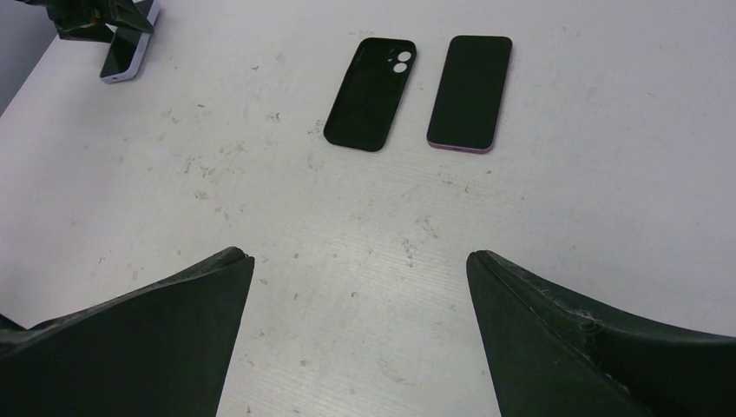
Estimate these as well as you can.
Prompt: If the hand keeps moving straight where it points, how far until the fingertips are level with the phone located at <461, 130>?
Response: 240 mm along the approach axis.

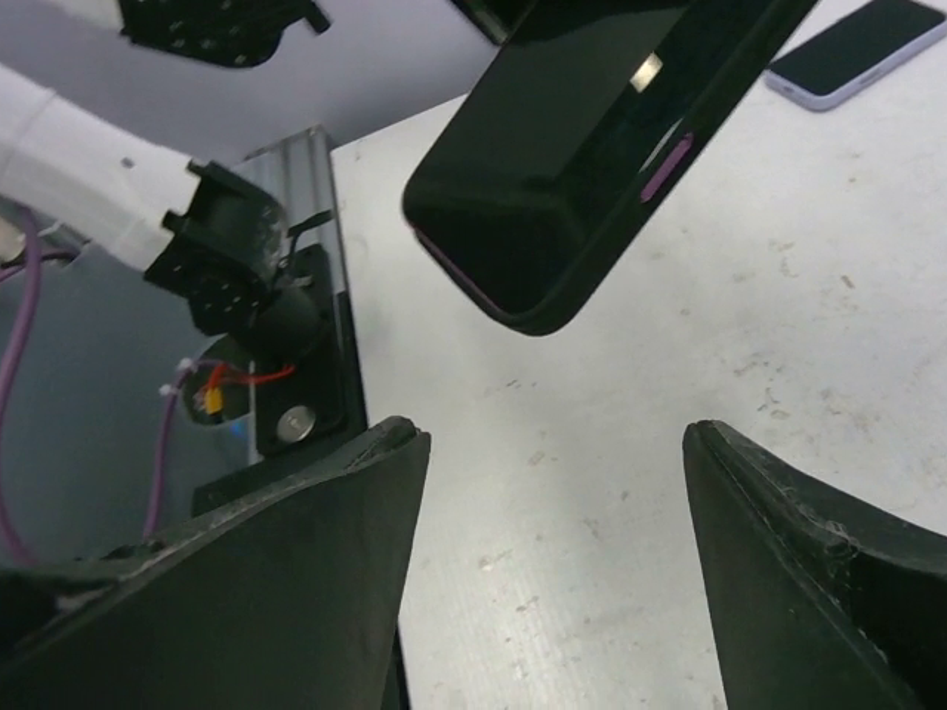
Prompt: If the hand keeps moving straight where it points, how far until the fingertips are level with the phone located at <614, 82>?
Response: 69 mm along the approach axis.

